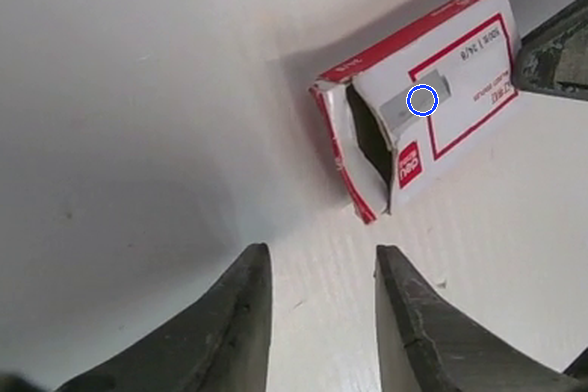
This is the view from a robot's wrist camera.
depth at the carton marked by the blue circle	7 inches.
